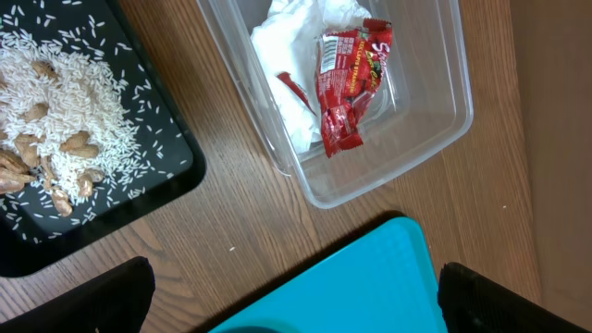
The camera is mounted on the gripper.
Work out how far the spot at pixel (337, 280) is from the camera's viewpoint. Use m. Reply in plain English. The distance between the lens and the spot at pixel (337, 280) is 0.403m.
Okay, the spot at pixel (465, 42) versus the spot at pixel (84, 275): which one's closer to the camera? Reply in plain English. Of the spot at pixel (465, 42) and the spot at pixel (84, 275), the shallower in depth is the spot at pixel (84, 275).
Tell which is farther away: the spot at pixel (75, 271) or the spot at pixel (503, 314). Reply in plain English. Between the spot at pixel (75, 271) and the spot at pixel (503, 314), the one lying at greater depth is the spot at pixel (75, 271).
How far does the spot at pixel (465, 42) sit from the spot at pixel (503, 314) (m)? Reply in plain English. The real-world distance between the spot at pixel (503, 314) and the spot at pixel (465, 42) is approximately 0.425m.
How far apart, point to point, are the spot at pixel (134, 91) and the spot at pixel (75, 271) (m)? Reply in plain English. The straight-line distance between the spot at pixel (134, 91) and the spot at pixel (75, 271) is 0.184m.
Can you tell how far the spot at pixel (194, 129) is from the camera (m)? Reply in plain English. From where the picture was taken, the spot at pixel (194, 129) is about 0.298m away.
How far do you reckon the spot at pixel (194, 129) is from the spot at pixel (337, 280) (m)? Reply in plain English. The spot at pixel (337, 280) lies at a distance from the spot at pixel (194, 129) of about 0.266m.
